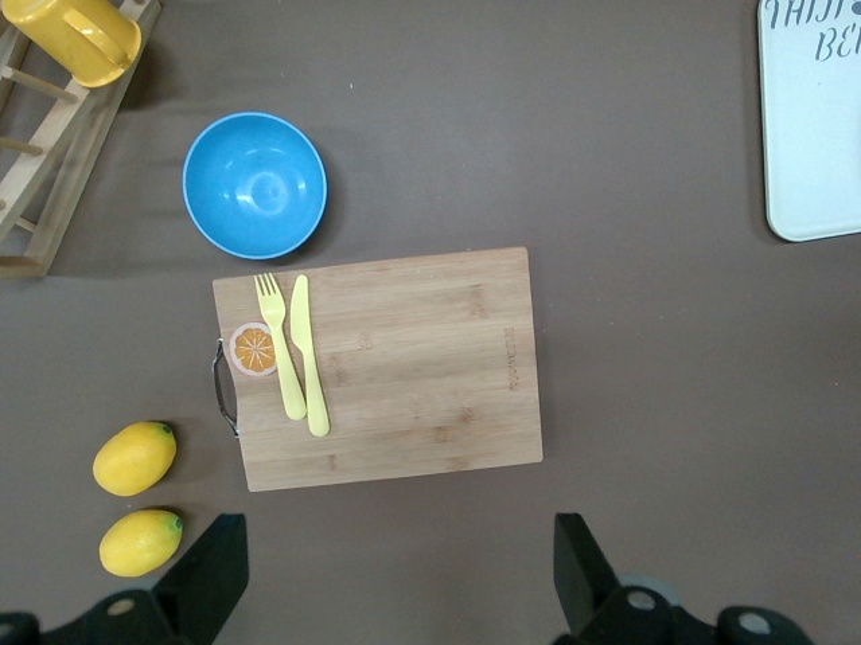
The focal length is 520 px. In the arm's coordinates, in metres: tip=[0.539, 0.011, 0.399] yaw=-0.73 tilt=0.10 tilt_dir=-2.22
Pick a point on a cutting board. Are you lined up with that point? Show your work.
Cutting board: pixel (425, 339)
Spot straight below the gripper: (422, 318)
Gap right in the image ≈ 0.003 m
Gap up in the image ≈ -0.023 m
Image right, in the arm's axes = (cos(yaw), sin(yaw)) = (cos(-0.73), sin(-0.73)) = (0.745, -0.667)
Image up, in the arm's axes = (-sin(yaw), cos(yaw)) = (0.667, 0.745)
Move = gap right * image right + gap up * image up = 0.003 * (0.745, -0.667) + (-0.023) * (0.667, 0.745) = (-0.013, -0.019) m
New position = tip + move = (0.539, 0.011) + (-0.013, -0.019) = (0.526, -0.008) m
Distance to move = sqrt((-0.013)^2 + (-0.019)^2) = 0.023 m
Lined up (within 0.02 m)? 0.023 >= 0.02, so no
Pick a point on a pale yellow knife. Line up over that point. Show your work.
Pale yellow knife: pixel (300, 305)
Spot straight below the gripper: (422, 318)
Gap right in the image ≈ -0.126 m
Gap up in the image ≈ 0.016 m
Image right, in the arm's axes = (cos(yaw), sin(yaw)) = (cos(-0.73), sin(-0.73)) = (0.745, -0.667)
Image up, in the arm's axes = (-sin(yaw), cos(yaw)) = (0.667, 0.745)
Move = gap right * image right + gap up * image up = -0.126 * (0.745, -0.667) + 0.016 * (0.667, 0.745) = (-0.083, 0.096) m
New position = tip + move = (0.539, 0.011) + (-0.083, 0.096) = (0.456, 0.107) m
Distance to move = sqrt((-0.083)^2 + 0.096^2) = 0.127 m
Lined up already (within 0.02 m)? 0.127 >= 0.02, so no
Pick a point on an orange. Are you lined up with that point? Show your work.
Orange: pixel (252, 350)
Spot straight below the gripper: (422, 318)
Gap right in the image ≈ -0.179 m
Gap up in the image ≈ -0.029 m
Image right, in the arm's axes = (cos(yaw), sin(yaw)) = (cos(-0.73), sin(-0.73)) = (0.745, -0.667)
Image up, in the arm's axes = (-sin(yaw), cos(yaw)) = (0.667, 0.745)
Move = gap right * image right + gap up * image up = -0.179 * (0.745, -0.667) + (-0.029) * (0.667, 0.745) = (-0.153, 0.098) m
New position = tip + move = (0.539, 0.011) + (-0.153, 0.098) = (0.386, 0.109) m
Distance to move = sqrt((-0.153)^2 + 0.098^2) = 0.182 m
Lined up (within 0.02 m)? 0.182 >= 0.02, so no
